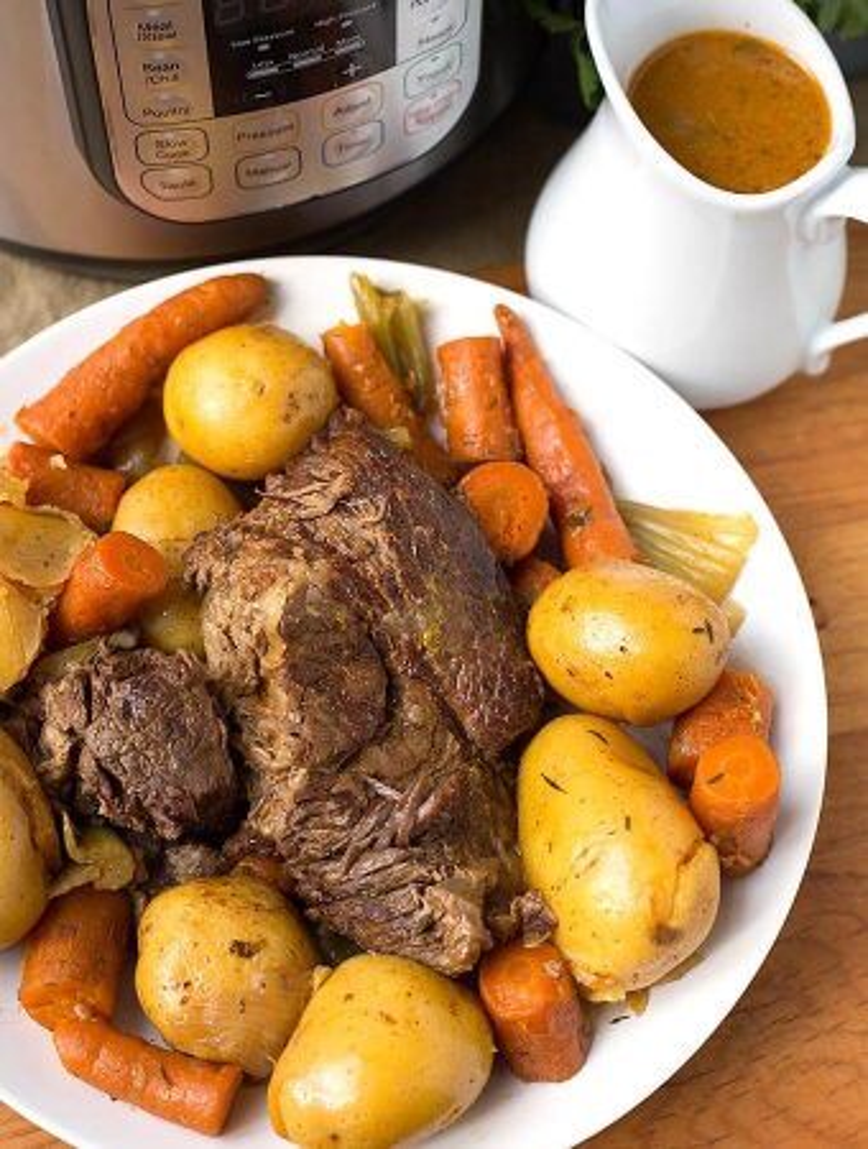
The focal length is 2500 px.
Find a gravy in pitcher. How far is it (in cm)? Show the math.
Pixel: (733, 111)
Edges: (639, 70), (825, 149)
Apparent span = √((825 - 639)² + (149 - 70)²) = 202 px
Actual span ≈ 6.9 cm
Depth = focal length × actual span / apparent span = 2500 × 6.9 / 202 = 85.4 cm
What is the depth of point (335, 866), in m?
0.779
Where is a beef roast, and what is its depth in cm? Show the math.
Pixel: (371, 693)
Edges: (320, 437), (432, 963)
Apparent span = √((432 - 320)² + (963 - 437)²) = 538 px
Actual span ≈ 17.0 cm
Depth = focal length × actual span / apparent span = 2500 × 17.0 / 538 = 79.0 cm
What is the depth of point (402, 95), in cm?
84.7
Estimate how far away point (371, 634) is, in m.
0.798
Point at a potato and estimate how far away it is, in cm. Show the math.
Pixel: (613, 856)
Edges: (562, 718), (657, 979)
Apparent span = √((657 - 562)² + (979 - 718)²) = 278 px
Actual span ≈ 8.4 cm
Depth = focal length × actual span / apparent span = 2500 × 8.4 / 278 = 75.5 cm
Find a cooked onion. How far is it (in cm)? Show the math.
Pixel: (693, 545)
Edges: (621, 514), (744, 563)
Apparent span = √((744 - 621)² + (563 - 514)²) = 132 px
Actual span ≈ 4.5 cm
Depth = focal length × actual span / apparent span = 2500 × 4.5 / 132 = 85.2 cm
